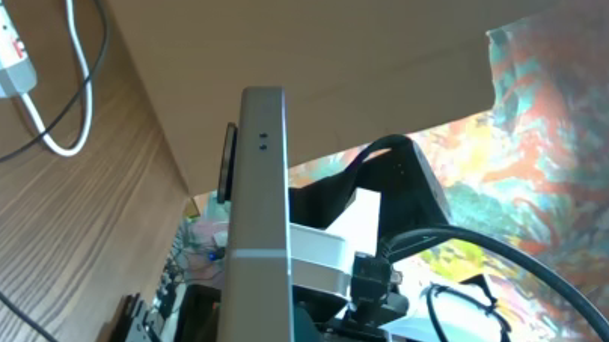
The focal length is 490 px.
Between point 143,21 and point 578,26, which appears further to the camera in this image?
point 578,26

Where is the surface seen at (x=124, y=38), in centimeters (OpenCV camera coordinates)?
(-34.0, -25.0, 88.8)

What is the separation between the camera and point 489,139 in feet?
8.691

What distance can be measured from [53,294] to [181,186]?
0.500 metres

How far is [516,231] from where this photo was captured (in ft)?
9.479

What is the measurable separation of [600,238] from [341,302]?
3.219 m

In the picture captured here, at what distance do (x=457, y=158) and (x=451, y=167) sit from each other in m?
0.057

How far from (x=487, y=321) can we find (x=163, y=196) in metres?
0.606

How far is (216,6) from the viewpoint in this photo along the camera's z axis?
2.868 ft

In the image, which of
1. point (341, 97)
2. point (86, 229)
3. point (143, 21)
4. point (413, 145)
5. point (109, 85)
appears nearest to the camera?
point (413, 145)

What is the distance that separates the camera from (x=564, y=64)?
248.8 cm

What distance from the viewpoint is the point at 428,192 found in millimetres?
268

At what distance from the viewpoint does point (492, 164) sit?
2.712 metres

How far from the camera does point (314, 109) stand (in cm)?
97.2

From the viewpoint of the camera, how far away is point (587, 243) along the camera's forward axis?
2.933 meters

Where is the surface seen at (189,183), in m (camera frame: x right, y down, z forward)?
(-0.249, 0.026, 1.035)

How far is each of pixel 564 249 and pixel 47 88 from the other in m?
3.025

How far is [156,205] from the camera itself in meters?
0.847

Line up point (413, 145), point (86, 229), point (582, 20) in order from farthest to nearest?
point (582, 20), point (86, 229), point (413, 145)

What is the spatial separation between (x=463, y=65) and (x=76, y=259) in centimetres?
75.8

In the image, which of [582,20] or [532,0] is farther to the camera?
[582,20]

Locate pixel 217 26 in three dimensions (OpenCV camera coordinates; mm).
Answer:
(-162, -268, 889)

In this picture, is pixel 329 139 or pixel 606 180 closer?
pixel 329 139
